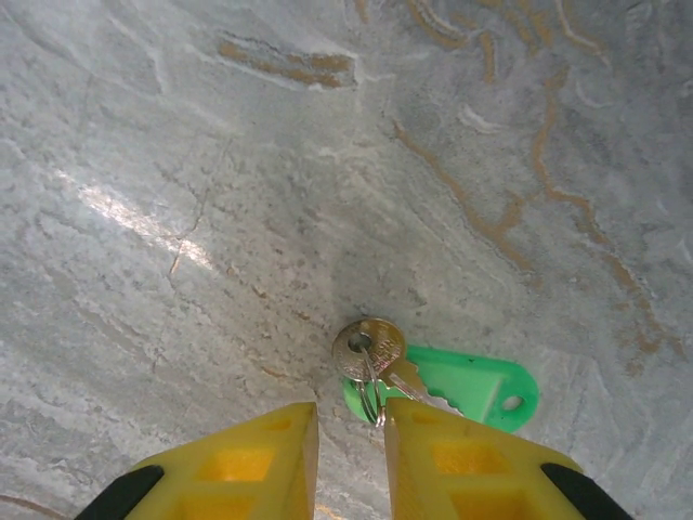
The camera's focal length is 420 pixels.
Prompt: What distance separates the silver key at (x=368, y=349) from the camera? (in millimetres)
Response: around 96 mm

Prompt: What distance separates the green plastic tag at (x=468, y=388) from the camera? (in millimetres)
Response: around 101 mm

Prompt: What distance separates the surface at (x=120, y=360) from the camera? (in millimetres)
Response: around 96 mm

Prompt: What distance separates the surface at (x=231, y=22) from the camera? (in millimetres)
Response: around 72 mm

Prompt: What distance separates the surface at (x=409, y=204) from the camera? (in millimetres)
Response: around 85 mm

Prompt: What distance separates the surface at (x=659, y=132) from the camera? (in millimetres)
Response: around 82 mm

Prompt: please estimate depth for the surface at (x=546, y=398)
(in millimetres)
Response: around 106 mm

